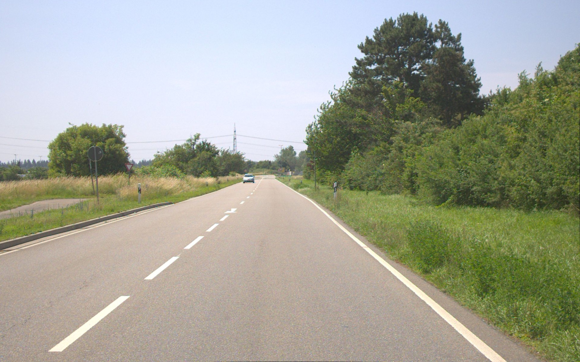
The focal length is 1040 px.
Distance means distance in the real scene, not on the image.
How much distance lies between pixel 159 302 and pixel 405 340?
3.80m

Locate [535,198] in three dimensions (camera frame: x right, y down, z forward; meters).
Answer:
(6.56, 0.57, 27.46)

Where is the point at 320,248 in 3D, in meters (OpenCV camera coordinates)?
(0.64, 1.41, 20.57)

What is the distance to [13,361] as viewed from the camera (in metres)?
8.40

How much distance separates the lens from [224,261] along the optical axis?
17.6m

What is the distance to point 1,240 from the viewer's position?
891 inches

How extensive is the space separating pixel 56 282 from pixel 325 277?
12.6ft

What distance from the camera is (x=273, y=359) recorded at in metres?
8.53

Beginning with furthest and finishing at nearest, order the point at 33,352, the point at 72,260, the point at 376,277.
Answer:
1. the point at 72,260
2. the point at 376,277
3. the point at 33,352

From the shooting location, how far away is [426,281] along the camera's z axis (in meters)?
14.2

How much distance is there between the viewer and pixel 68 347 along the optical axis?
897 centimetres

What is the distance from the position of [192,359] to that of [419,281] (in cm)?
625

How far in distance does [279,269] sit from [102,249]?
629 cm

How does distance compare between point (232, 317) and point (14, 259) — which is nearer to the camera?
point (232, 317)

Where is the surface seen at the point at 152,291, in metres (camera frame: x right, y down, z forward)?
(-1.73, 1.45, 13.23)

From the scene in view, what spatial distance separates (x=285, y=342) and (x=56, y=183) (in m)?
62.9

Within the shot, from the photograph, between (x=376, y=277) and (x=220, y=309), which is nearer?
(x=220, y=309)

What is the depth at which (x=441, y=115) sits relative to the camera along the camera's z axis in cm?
7435

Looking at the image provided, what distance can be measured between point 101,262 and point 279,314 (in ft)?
24.6

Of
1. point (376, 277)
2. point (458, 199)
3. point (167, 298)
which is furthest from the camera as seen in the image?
point (458, 199)

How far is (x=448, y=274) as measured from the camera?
14031 millimetres

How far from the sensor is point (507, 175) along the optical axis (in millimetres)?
30933

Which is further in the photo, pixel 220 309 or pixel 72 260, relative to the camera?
pixel 72 260
